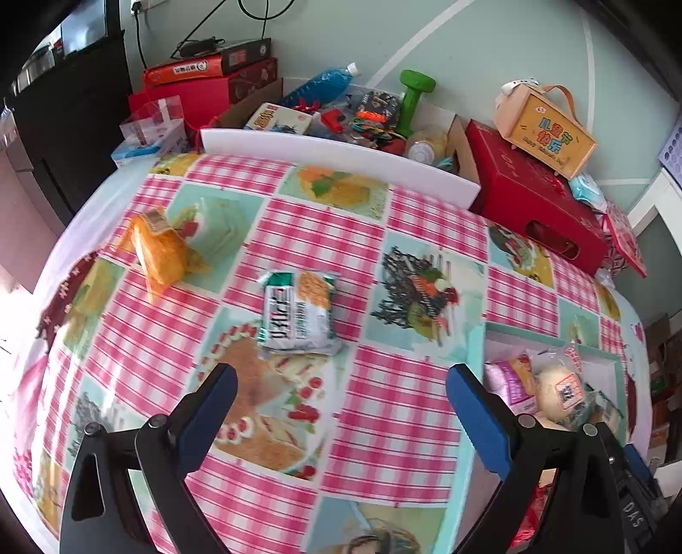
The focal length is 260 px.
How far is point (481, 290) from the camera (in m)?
0.249
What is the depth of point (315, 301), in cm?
19.8
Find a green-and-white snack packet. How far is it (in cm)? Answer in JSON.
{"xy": [298, 313], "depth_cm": 19.2}
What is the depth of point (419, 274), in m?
0.248
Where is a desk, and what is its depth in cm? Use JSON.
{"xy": [383, 426], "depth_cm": 18.3}
